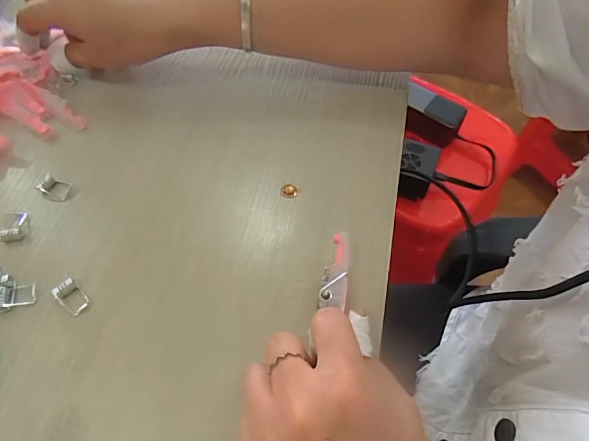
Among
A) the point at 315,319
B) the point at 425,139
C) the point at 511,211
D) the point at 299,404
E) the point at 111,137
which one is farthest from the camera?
the point at 511,211

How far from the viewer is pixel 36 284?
0.854ft

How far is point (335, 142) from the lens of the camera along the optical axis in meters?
0.32

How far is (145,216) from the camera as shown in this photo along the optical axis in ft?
0.95

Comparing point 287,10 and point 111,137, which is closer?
point 287,10

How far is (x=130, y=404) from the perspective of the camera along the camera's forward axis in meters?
0.22

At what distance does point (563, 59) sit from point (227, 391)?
267mm

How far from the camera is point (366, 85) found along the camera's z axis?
0.35 metres

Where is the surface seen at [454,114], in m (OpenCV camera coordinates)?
(0.242, -0.158, 0.626)

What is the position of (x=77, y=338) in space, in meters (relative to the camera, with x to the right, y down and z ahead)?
(-0.129, 0.070, 0.242)

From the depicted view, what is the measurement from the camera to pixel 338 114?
0.33m

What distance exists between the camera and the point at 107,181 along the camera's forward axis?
306mm

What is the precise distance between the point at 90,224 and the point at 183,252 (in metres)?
0.07

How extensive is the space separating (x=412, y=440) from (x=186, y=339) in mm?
140

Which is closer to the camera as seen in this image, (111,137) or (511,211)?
(111,137)

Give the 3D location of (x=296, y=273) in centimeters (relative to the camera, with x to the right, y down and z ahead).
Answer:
(0.1, 3.5, 26.2)

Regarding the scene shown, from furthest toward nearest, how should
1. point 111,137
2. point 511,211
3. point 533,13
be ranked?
1. point 511,211
2. point 111,137
3. point 533,13

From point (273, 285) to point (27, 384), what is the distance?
0.488 ft

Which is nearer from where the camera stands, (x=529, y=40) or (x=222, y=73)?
(x=529, y=40)

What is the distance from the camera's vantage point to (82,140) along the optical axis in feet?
1.07

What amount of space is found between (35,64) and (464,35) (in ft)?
1.15

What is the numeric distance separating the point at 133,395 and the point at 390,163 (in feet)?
0.75

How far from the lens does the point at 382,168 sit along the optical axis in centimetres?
30.6
